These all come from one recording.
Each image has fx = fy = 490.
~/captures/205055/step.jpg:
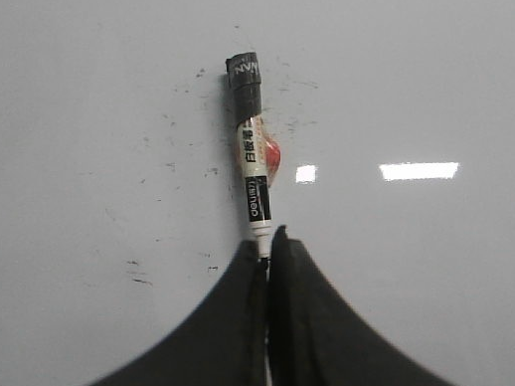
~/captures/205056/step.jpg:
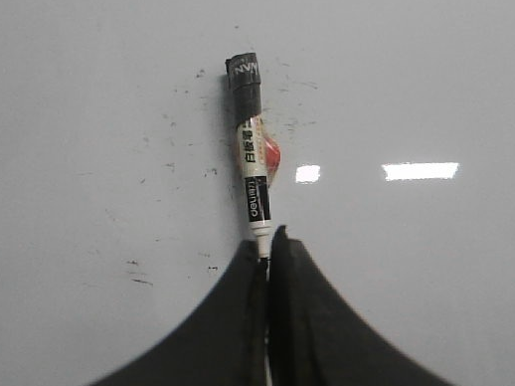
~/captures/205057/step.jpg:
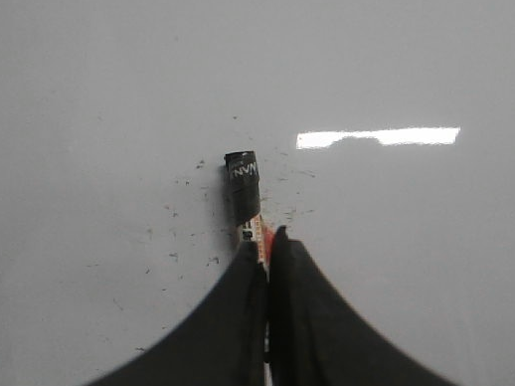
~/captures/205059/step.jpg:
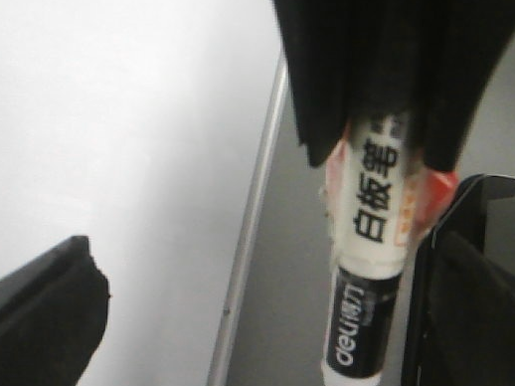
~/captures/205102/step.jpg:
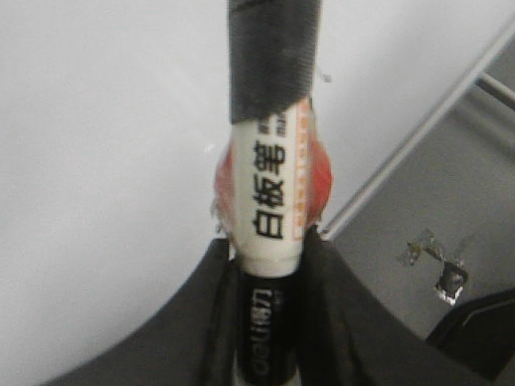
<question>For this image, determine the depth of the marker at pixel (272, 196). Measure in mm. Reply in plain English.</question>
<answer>The depth is 98 mm.</answer>
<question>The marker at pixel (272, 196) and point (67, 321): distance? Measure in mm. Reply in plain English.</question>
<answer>229 mm</answer>
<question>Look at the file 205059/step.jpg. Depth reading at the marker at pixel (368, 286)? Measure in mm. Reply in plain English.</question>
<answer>Somewhere near 101 mm.</answer>
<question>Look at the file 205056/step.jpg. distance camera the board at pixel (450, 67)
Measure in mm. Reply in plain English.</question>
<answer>327 mm, roughly.</answer>
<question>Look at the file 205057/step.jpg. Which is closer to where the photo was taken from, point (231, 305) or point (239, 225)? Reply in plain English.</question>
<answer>Point (231, 305), I think.</answer>
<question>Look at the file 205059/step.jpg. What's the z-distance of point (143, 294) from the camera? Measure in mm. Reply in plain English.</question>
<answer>Approximately 328 mm.</answer>
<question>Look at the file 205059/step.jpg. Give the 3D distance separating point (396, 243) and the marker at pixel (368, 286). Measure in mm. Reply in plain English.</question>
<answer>That's roughly 14 mm.</answer>
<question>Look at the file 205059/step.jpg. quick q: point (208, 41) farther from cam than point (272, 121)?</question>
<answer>no</answer>
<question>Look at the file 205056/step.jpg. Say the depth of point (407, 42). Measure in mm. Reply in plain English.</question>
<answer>It's about 330 mm away.</answer>
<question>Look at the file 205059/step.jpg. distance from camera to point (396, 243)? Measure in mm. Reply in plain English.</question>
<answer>Close to 91 mm.</answer>
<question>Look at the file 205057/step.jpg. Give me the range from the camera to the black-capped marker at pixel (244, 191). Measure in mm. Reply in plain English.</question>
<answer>Close to 317 mm.</answer>
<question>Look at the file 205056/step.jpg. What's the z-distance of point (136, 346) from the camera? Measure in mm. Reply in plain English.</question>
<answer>Somewhere near 323 mm.</answer>
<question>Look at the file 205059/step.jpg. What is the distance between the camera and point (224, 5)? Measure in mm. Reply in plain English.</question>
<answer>Somewhere near 372 mm.</answer>
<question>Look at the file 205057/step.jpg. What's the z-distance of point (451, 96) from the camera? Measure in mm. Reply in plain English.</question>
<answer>338 mm or so.</answer>
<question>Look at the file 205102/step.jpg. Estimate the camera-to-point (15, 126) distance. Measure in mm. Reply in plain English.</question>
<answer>Roughly 230 mm from the viewpoint.</answer>
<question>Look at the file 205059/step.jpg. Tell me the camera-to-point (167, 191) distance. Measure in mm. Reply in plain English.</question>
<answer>Around 339 mm.</answer>
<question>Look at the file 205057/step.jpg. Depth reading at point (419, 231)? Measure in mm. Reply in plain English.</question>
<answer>Approximately 343 mm.</answer>
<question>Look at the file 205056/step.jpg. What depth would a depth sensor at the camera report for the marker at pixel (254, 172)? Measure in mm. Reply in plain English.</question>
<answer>303 mm or so.</answer>
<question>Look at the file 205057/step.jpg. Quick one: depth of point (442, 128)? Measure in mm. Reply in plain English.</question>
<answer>That's 339 mm.</answer>
